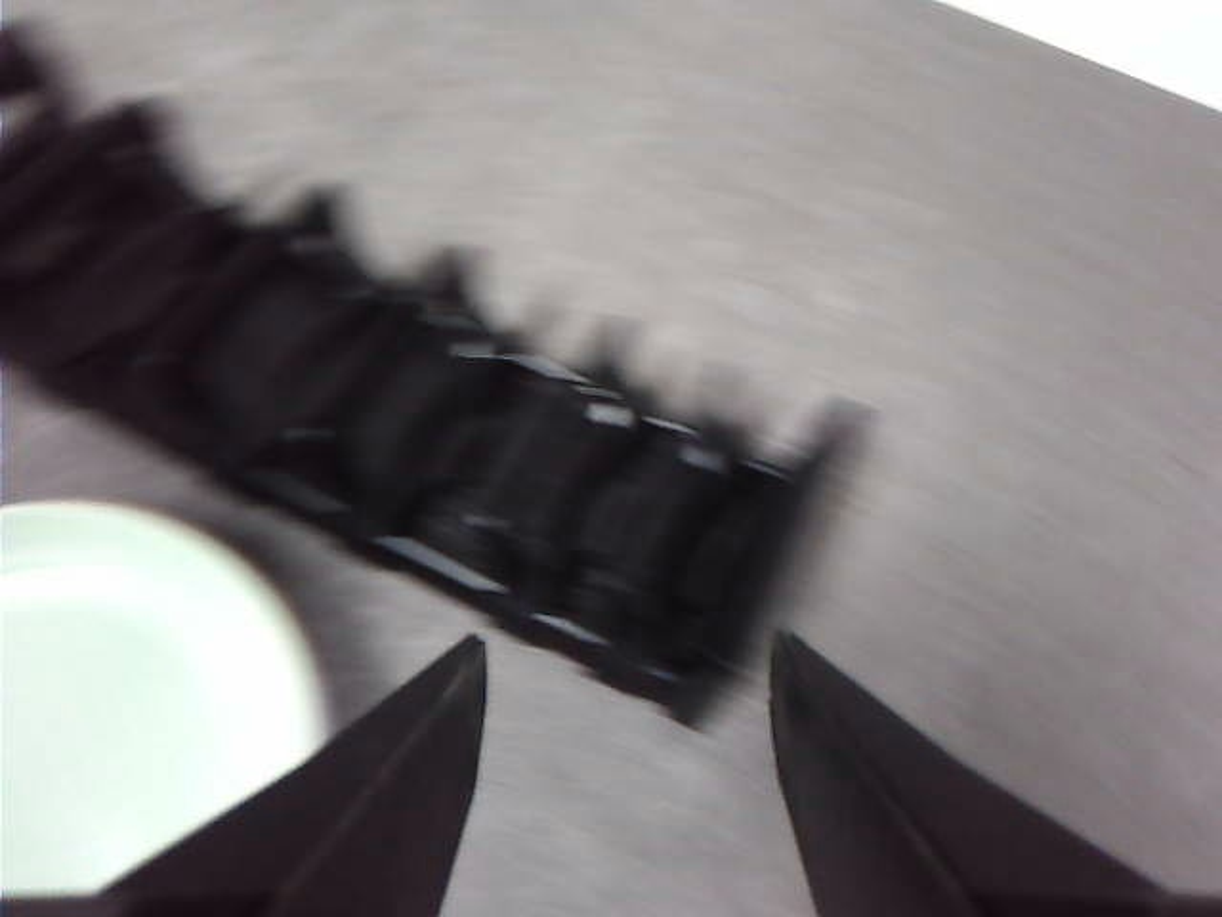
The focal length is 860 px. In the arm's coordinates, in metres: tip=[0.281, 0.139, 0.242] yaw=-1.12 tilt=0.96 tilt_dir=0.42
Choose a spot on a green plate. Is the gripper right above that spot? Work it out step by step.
Green plate: at (134, 677)
Spot straight below the gripper: (595, 884)
Gap right in the picture: about -0.171 m
Gap up in the picture: about 0.064 m
Picture right, in the arm's axes = (cos(yaw), sin(yaw)) = (cos(-1.12), sin(-1.12)) = (0.436, -0.900)
Picture up, in the arm's axes = (-sin(yaw), cos(yaw)) = (0.900, 0.436)
Move = gap right * picture right + gap up * picture up = -0.171 * (0.436, -0.900) + 0.064 * (0.900, 0.436) = (-0.017, 0.182) m
Goal = tip + move = (0.281, 0.139) + (-0.017, 0.182) = (0.264, 0.321) m
Length of the move = sqrt((-0.017)^2 + 0.182^2) = 0.183 m
Lined up (within 0.02 m)? 0.183 >= 0.02, so no
